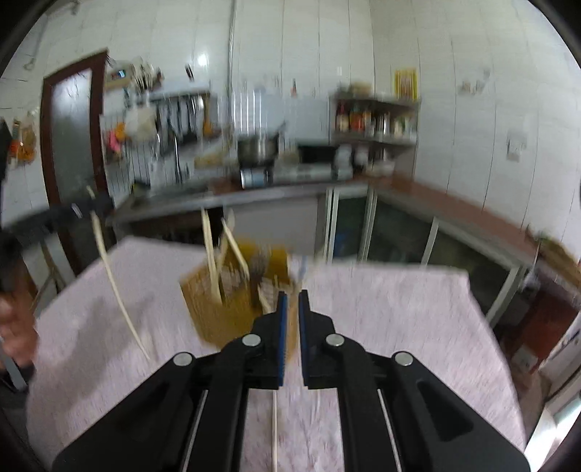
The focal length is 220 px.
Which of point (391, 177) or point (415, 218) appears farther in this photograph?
point (391, 177)

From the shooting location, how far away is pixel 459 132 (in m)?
1.114

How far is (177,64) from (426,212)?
1.822 metres

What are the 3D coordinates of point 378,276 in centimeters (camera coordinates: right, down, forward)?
(21.0, 9.1, 50.4)

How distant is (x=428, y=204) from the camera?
1028mm

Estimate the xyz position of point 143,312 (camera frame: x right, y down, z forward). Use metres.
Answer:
(-0.307, 0.153, 0.375)

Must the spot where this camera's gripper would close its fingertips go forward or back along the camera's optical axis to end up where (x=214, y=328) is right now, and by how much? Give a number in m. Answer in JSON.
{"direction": "forward", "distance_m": 0.162}

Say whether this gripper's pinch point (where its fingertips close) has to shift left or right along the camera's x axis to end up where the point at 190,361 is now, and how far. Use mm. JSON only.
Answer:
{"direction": "left", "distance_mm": 37}

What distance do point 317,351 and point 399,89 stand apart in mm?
2142

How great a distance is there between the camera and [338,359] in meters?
0.071

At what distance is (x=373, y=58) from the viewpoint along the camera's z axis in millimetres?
1544

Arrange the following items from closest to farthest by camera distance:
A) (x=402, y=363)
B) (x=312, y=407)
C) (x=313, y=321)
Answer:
(x=402, y=363), (x=313, y=321), (x=312, y=407)

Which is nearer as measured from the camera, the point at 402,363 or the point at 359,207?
the point at 402,363

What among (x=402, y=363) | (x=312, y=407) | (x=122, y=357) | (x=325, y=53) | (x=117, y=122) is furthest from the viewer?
(x=325, y=53)

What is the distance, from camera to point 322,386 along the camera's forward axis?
0.222 ft

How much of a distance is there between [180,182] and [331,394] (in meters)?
1.429

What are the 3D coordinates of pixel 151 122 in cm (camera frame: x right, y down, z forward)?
(-86.8, -72.5, 105.3)

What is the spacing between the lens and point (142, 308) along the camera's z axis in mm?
383

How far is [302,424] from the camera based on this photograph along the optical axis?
0.721 ft

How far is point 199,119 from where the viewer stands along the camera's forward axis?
1243mm

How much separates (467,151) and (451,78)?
57.5cm

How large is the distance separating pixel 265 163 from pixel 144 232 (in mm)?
784

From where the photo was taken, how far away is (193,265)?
1.745 feet

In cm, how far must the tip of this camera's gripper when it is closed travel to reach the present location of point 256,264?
17.1

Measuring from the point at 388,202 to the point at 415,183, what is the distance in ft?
1.475

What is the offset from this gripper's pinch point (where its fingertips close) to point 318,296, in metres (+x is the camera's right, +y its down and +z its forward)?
(0.055, 0.083, 0.324)

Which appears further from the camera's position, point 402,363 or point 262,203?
point 262,203
